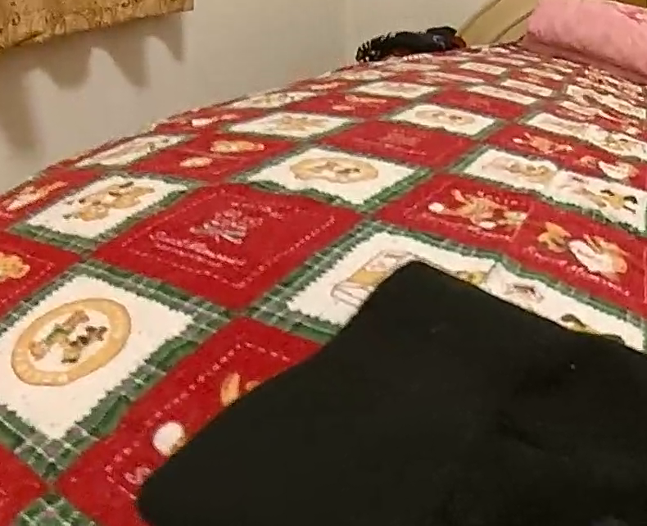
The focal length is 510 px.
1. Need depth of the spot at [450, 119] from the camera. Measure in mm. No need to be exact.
about 448mm
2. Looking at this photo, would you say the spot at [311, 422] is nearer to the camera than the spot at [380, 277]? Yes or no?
yes
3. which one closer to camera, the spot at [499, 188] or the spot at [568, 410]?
the spot at [568, 410]
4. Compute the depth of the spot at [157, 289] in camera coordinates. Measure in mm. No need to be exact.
about 204mm
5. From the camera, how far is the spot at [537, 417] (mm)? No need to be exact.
about 115mm
